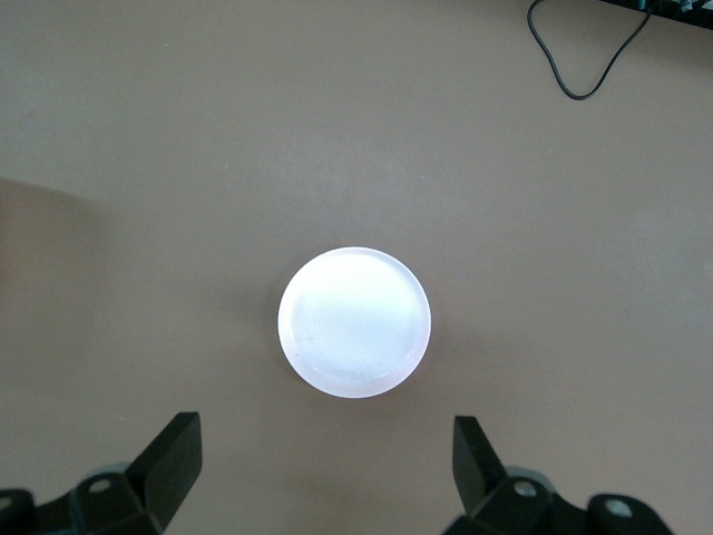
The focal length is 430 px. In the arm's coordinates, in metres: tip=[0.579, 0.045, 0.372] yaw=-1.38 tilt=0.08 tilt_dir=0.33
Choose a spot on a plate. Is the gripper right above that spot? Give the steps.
Plate: at (354, 312)
Going straight down, the gripper lands at: (351, 305)
Error right in the picture ~ 0.004 m
Error up in the picture ~ -0.009 m
Picture right, in the arm's axes = (cos(yaw), sin(yaw)) = (cos(-1.38), sin(-1.38)) = (0.190, -0.982)
Picture up, in the arm's axes = (-sin(yaw), cos(yaw)) = (0.982, 0.190)
Move = error right * picture right + error up * picture up = 0.004 * (0.190, -0.982) + (-0.009) * (0.982, 0.190) = (-0.008, -0.006) m
Goal = tip + move = (0.579, 0.045) + (-0.008, -0.006) = (0.571, 0.039) m
Distance to move = sqrt((-0.008)**2 + (-0.006)**2) = 0.010 m
Lined up (within 0.02 m)? 0.010 < 0.02, so yes
